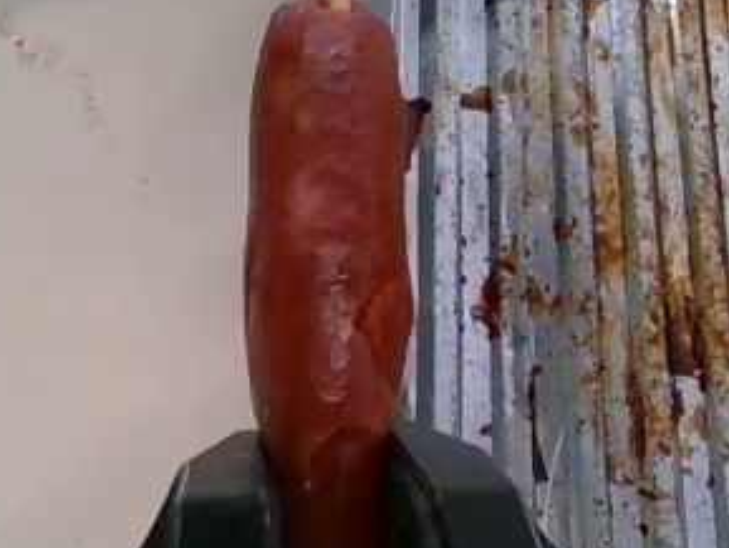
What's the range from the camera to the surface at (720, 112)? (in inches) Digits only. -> 8.3
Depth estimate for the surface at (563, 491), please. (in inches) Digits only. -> 6.8
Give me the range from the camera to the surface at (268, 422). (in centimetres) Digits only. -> 8.9
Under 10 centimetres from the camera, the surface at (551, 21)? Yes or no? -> No.
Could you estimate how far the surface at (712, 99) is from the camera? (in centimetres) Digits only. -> 21.1
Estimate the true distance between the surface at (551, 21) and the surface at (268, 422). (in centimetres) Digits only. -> 14.6
